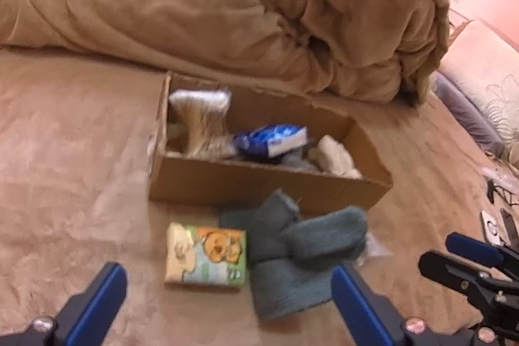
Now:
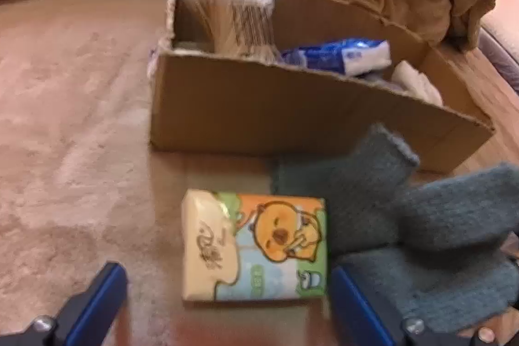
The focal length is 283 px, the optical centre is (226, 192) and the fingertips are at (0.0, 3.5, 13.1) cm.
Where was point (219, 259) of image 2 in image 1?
[185, 259]
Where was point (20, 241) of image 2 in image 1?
[69, 247]
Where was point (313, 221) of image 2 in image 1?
[237, 242]
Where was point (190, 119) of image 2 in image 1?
[172, 185]
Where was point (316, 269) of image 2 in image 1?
[238, 268]
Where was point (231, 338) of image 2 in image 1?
[191, 305]
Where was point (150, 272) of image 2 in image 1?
[147, 267]
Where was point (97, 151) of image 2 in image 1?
[116, 197]
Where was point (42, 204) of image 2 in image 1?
[85, 226]
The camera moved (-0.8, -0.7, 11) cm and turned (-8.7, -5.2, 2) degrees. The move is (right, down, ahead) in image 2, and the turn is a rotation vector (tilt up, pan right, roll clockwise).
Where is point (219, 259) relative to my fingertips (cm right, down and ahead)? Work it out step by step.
Same point in image 1: (185, 259)
Lens distortion: too large to triangulate
Depth ≈ 10.8 cm
Right of the camera = (x - centre x) × depth / focal length = (219 - 226) × 10.8 / 283 = -0.3 cm
Down from the camera = (y - centre y) × depth / focal length = (259 - 192) × 10.8 / 283 = 2.6 cm
Offset = (right, down, depth) - fingertips = (-0.3, 2.6, 10.8) - (0.0, 3.5, 13.1) = (-0.3, -0.9, -2.3) cm
Between the fingers? maybe
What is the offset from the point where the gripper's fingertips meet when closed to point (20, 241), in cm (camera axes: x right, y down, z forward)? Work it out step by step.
Same point in image 1: (69, 247)
Lens distortion: too large to triangulate
Depth ≈ 11.3 cm
Right of the camera ≈ -10.4 cm
Down from the camera ≈ 2.5 cm
Offset = (right, down, depth) - fingertips = (-10.4, 2.5, 11.3) - (0.0, 3.5, 13.1) = (-10.4, -1.0, -1.8) cm
Between the fingers? no
